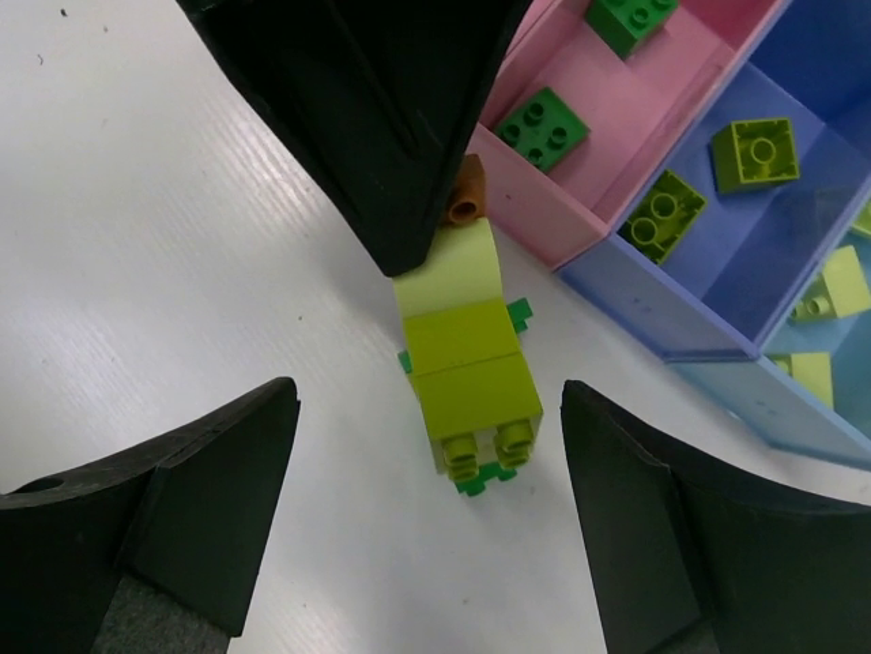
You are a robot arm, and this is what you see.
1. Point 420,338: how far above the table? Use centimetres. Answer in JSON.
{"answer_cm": 11.4}
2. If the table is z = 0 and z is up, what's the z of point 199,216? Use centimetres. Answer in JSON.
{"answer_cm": 0.0}
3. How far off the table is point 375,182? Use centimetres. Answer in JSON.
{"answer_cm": 14.1}
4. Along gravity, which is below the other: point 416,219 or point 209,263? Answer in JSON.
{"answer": "point 209,263"}
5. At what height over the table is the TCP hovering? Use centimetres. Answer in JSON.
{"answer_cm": 11.6}
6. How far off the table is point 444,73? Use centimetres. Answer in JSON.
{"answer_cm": 16.0}
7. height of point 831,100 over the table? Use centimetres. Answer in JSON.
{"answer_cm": 1.8}
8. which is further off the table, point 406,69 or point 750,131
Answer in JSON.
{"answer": "point 406,69"}
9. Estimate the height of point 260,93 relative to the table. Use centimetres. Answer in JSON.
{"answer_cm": 16.5}
